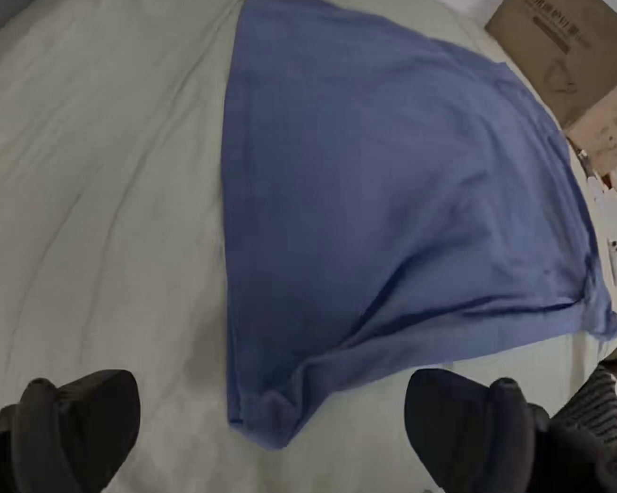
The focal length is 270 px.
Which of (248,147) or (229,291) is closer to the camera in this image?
(229,291)

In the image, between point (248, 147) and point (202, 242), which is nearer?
point (202, 242)

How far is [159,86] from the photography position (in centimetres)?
16.8

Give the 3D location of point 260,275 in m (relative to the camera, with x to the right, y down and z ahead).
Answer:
(-0.027, 0.016, 0.146)

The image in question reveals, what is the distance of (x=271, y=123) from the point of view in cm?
18.0

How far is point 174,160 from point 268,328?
0.385ft

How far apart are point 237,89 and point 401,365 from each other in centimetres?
22.7

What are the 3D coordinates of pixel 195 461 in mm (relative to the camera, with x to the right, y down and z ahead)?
(-57, 117, 105)

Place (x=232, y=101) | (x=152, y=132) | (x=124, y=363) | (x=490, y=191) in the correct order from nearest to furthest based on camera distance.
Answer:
(x=124, y=363)
(x=152, y=132)
(x=232, y=101)
(x=490, y=191)

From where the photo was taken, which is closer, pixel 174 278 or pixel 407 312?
pixel 174 278

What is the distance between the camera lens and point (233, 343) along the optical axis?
0.428ft

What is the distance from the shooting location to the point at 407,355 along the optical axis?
0.489ft

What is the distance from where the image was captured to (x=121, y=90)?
157mm

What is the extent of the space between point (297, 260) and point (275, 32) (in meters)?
0.254

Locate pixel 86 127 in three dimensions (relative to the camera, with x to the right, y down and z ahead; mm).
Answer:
(-160, -91, 139)

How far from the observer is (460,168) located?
0.212 m

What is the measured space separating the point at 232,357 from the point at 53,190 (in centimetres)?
15.9

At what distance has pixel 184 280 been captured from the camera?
0.435ft

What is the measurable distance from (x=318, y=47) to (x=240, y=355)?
294 mm

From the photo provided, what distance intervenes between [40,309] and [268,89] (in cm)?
22.4

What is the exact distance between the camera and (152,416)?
0.348 ft

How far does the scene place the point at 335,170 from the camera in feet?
0.579

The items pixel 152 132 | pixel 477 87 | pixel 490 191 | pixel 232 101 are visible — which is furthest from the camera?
pixel 477 87
